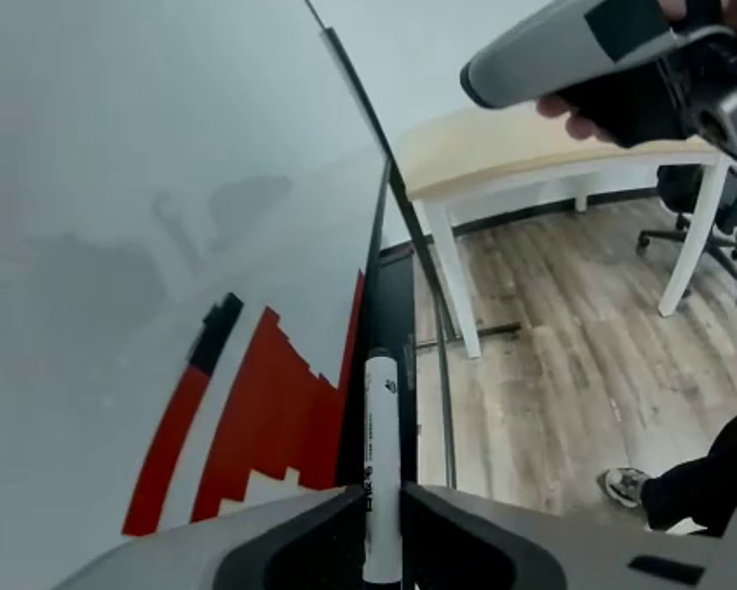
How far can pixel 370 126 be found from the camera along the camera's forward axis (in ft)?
1.80

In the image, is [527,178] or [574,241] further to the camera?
[574,241]

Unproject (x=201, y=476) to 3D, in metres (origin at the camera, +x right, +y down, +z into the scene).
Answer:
(-0.057, 0.057, 0.065)

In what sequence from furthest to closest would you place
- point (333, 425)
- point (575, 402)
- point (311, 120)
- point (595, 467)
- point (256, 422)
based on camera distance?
point (575, 402)
point (595, 467)
point (311, 120)
point (333, 425)
point (256, 422)

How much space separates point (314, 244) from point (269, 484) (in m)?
0.15

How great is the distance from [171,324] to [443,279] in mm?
1338

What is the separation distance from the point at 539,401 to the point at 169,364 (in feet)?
3.55

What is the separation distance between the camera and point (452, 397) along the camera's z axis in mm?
988

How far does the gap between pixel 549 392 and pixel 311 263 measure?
103.1 cm

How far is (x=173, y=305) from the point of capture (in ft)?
0.27

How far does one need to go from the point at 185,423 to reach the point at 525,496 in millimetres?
975

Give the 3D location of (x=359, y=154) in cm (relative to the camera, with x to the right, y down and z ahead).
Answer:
(-1.3, -21.3, 39.0)

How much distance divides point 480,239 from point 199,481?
1845 mm

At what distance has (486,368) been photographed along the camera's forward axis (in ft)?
3.34

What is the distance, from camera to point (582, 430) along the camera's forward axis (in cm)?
66.7

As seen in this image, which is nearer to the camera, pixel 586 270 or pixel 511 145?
pixel 511 145

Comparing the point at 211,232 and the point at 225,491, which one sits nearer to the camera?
the point at 225,491

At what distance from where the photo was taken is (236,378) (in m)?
0.10

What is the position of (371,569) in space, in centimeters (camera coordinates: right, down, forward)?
(0.1, 11.8, 7.6)

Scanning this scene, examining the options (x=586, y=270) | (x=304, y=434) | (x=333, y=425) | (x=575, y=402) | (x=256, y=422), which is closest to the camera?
(x=256, y=422)

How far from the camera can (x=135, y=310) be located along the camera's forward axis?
6.8 cm

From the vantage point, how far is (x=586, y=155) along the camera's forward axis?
495mm

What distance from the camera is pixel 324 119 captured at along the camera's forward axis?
0.29 metres
